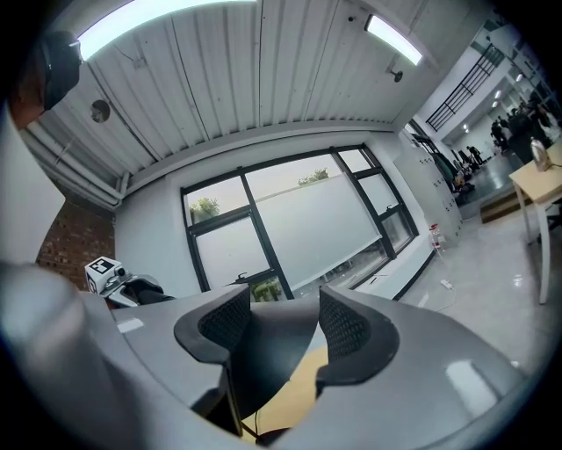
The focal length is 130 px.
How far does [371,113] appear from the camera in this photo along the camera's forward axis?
75.70 inches

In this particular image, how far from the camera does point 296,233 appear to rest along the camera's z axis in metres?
1.706

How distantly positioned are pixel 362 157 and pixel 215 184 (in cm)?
287.0

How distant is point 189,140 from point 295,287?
90.81 inches

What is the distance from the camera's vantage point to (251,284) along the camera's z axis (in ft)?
4.691

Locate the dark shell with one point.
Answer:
(264, 361)

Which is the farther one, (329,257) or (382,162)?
(382,162)

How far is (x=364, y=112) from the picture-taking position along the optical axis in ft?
6.173

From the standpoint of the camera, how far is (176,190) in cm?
150.8

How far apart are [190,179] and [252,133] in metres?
1.078

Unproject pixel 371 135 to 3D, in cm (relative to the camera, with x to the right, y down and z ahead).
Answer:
(182.0, -177.2, 213.2)

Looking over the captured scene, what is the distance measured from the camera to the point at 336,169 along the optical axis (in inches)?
84.69

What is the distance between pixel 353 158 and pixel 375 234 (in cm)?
156.3

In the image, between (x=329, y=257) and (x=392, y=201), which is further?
(x=392, y=201)

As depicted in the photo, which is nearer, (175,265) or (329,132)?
(175,265)

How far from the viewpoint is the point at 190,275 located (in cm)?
126.6

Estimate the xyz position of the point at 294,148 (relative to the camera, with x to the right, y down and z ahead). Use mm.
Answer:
(195, -1155, 1932)

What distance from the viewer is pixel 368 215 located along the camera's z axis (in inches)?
75.36
